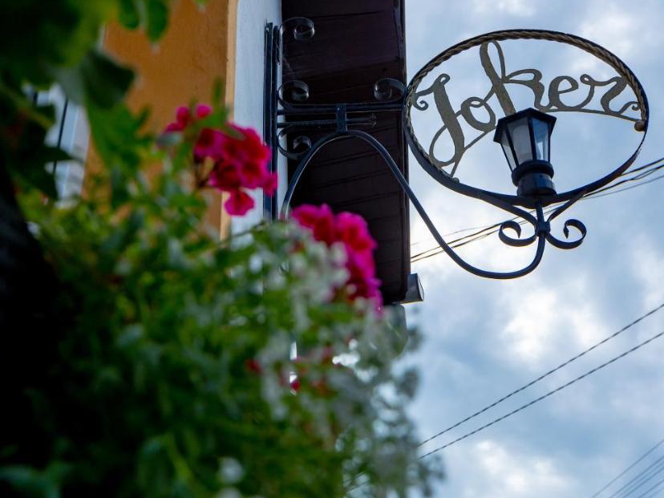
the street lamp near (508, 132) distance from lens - 13.4 feet.
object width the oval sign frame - 2.9 feet.
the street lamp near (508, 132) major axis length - 4.5 feet.
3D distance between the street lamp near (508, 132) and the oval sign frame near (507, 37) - 1.2 feet.
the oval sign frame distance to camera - 13.7 feet.
